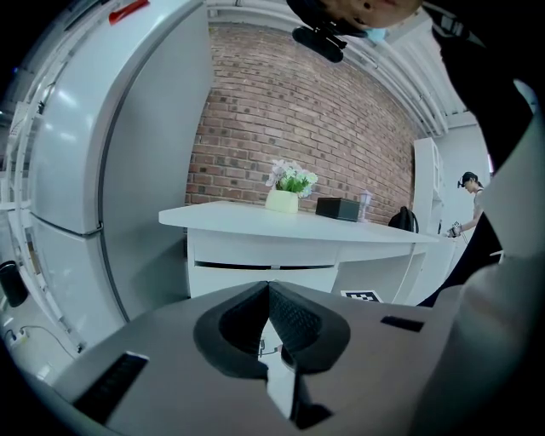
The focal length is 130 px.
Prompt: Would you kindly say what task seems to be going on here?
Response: Unclear; the gripper appears empty

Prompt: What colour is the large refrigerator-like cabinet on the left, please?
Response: It is white on the front, with a greyish side.

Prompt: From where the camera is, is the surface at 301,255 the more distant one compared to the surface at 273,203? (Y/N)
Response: N.

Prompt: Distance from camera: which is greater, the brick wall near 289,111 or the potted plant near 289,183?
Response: brick wall

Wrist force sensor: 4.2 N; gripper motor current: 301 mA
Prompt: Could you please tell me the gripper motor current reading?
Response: 301 mA

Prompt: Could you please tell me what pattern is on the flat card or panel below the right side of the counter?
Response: Black and white checkered pattern

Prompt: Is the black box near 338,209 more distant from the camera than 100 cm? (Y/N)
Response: N.

